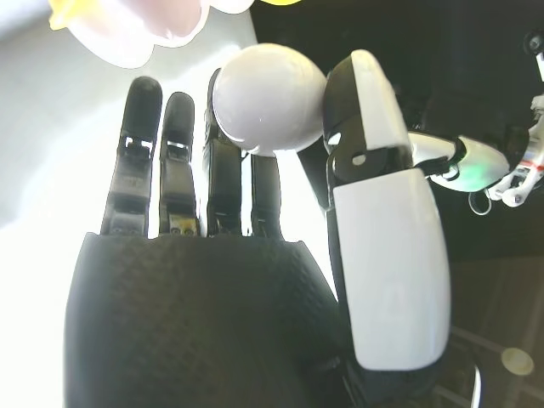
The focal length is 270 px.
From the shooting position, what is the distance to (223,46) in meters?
0.352

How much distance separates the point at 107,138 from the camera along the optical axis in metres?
0.306

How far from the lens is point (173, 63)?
327 millimetres

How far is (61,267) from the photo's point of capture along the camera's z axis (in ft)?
1.015

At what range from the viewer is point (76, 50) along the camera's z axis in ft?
0.886
